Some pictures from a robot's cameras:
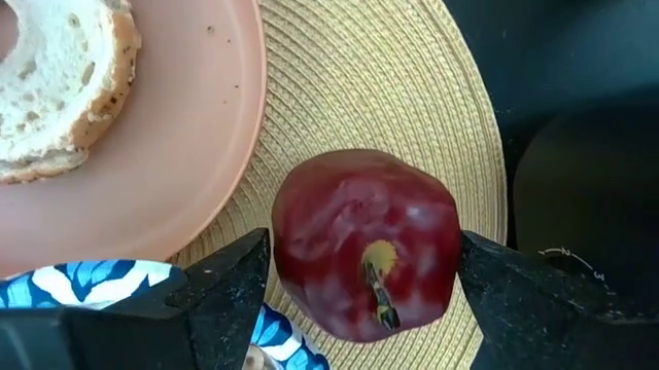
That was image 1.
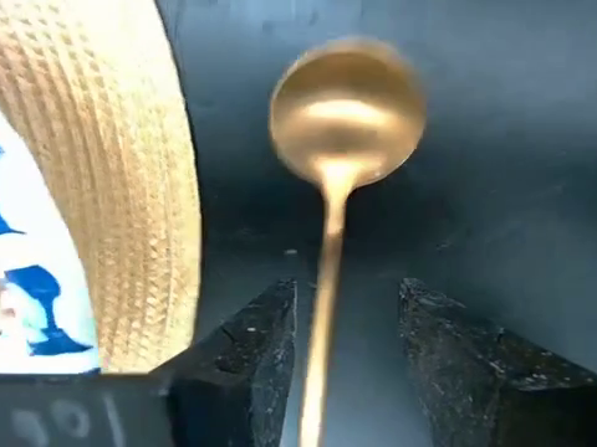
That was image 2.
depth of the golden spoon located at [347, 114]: 4.4 inches
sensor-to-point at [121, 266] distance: 5.1 inches
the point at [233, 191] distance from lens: 4.8 inches
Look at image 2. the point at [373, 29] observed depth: 4.2 inches
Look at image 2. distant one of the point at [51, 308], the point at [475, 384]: the point at [51, 308]
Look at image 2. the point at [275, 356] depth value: 2.9 inches
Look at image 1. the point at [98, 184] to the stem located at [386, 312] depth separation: 2.5 inches
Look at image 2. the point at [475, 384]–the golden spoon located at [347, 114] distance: 3.0 inches
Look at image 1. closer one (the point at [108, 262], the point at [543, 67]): the point at [108, 262]
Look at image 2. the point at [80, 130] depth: 4.7 inches
